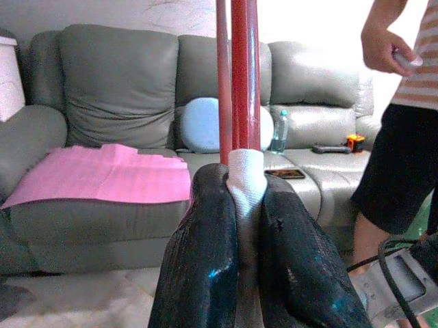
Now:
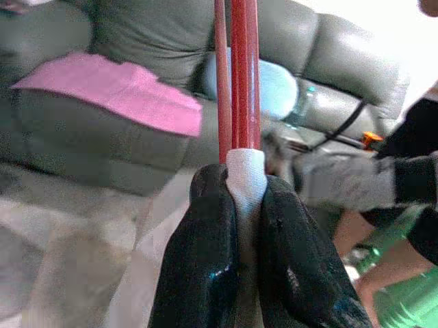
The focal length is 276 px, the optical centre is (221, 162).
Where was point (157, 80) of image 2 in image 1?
[139, 151]
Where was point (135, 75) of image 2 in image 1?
[116, 154]
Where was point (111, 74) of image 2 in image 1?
[93, 160]
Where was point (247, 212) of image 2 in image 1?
moved
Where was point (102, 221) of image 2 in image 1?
[121, 308]
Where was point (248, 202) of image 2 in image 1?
moved
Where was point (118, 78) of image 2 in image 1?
[101, 162]
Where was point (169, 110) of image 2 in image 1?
[157, 179]
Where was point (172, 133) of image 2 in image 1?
[166, 202]
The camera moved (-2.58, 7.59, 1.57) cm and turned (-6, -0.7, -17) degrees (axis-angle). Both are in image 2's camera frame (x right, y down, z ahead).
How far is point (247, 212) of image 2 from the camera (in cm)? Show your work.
Same point in image 1: it moved, so can't triangulate
Estimated depth ~ 7.5 cm
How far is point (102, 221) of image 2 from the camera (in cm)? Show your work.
Same point in image 1: (121, 308)
Lens distortion: small
Without the rotation = (121, 308) rotated by (6, 0.7, 17) degrees = (96, 240)
Shift in y = 240 - 221 = 19 px
Pixels from centre = 240 - 162 = 78 px
Depth = (focal length * move down - pixels from centre * move ahead) / shift = (276 * 7.59 - 78 * 1.57) / 19 = (2094.84 - 122.46) / 19 = 1972.38 / 19 = 103.8 cm
